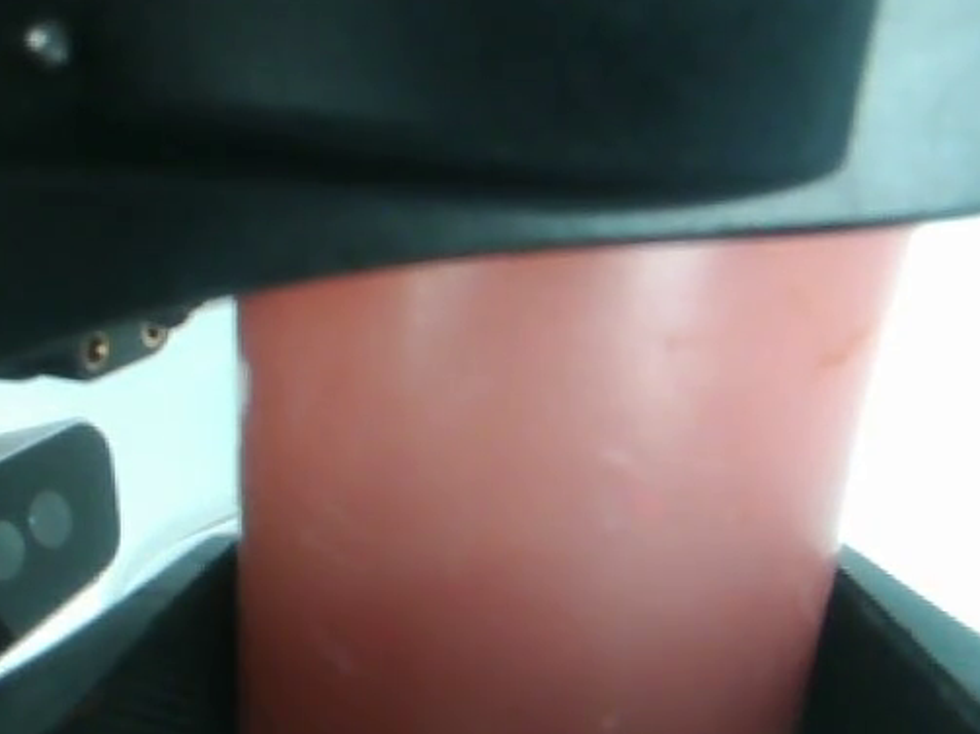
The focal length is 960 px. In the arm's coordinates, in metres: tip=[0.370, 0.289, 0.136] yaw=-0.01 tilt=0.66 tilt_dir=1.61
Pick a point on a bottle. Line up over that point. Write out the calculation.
Bottle: at (546, 503)
Going straight down, the gripper lands at: (520, 671)
Gap right in the image ~ 0.002 m
Gap up in the image ~ 0.010 m
Image right, in the arm's axes = (cos(yaw), sin(yaw)) = (cos(-0.01), sin(-0.01)) = (1.000, -0.010)
Image up, in the arm's axes = (-sin(yaw), cos(yaw)) = (0.010, 1.000)
Move = gap right * image right + gap up * image up = 0.002 * (1.000, -0.010) + 0.010 * (0.010, 1.000) = (0.002, 0.010) m
Goal = tip + move = (0.370, 0.289) + (0.002, 0.010) = (0.372, 0.299) m
Distance to move = sqrt(0.002**2 + 0.010**2) = 0.010 m
Lined up before moving (within 0.02 m)? 0.010 < 0.02, so yes
